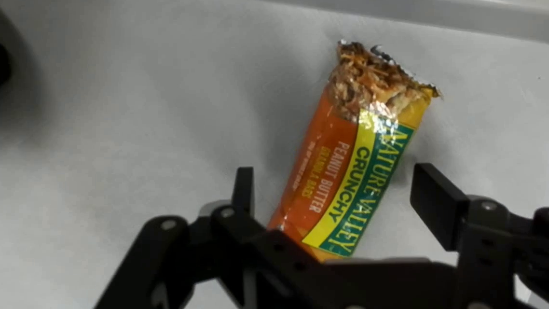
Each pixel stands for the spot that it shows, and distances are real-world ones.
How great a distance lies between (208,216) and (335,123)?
0.07 m

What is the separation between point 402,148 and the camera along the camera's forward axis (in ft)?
0.50

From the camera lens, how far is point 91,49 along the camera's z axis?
0.17 meters

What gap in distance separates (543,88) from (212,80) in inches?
6.15

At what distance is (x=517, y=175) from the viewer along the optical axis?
0.18 metres

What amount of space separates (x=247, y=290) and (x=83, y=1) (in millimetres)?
153

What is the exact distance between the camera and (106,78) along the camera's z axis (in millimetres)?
174

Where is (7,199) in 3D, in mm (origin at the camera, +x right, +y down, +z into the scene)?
(-149, 25, 195)

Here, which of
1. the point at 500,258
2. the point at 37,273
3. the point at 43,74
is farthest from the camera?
the point at 37,273

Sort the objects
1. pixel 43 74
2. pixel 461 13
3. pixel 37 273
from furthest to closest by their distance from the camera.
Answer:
1. pixel 37 273
2. pixel 43 74
3. pixel 461 13

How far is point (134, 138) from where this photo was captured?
0.18 meters

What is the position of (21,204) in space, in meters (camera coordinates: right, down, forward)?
(-0.141, 0.028, 0.195)

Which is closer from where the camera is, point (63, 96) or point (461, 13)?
point (461, 13)

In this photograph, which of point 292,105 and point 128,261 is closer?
point 128,261

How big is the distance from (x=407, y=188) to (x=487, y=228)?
0.263 ft

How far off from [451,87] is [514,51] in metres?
0.03

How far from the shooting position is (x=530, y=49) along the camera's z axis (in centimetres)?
16.1

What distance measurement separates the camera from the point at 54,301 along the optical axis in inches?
8.32

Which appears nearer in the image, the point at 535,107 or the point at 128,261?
the point at 128,261

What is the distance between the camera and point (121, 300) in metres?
0.08

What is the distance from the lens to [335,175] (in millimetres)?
155

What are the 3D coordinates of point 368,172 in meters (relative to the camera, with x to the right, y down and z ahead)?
(0.041, 0.008, 0.154)

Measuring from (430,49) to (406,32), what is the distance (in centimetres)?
1.4
